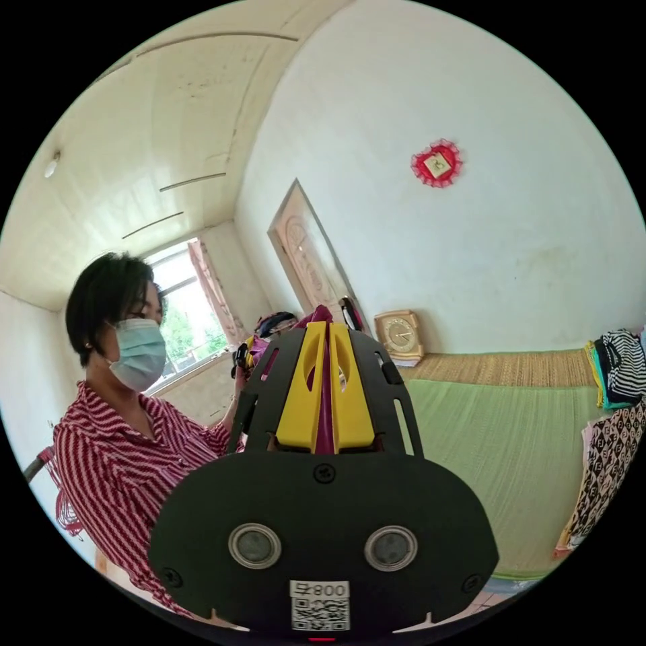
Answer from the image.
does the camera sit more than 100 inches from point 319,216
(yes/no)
No
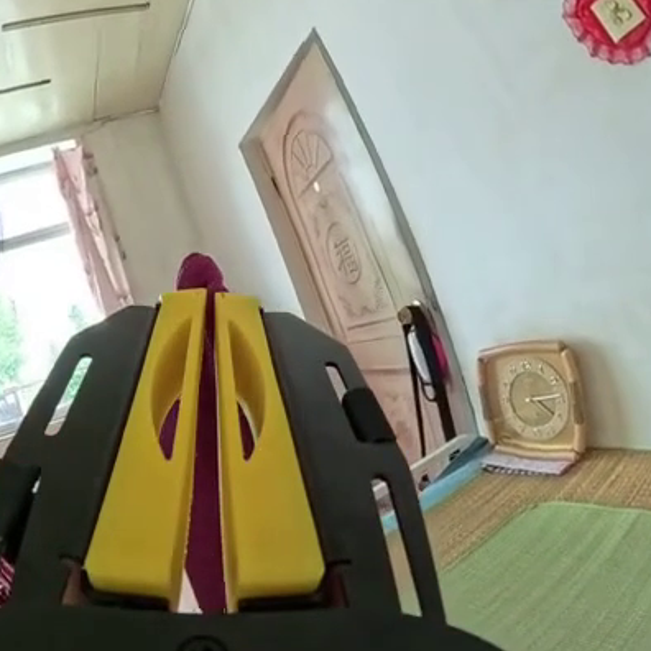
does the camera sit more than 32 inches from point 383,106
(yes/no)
Yes
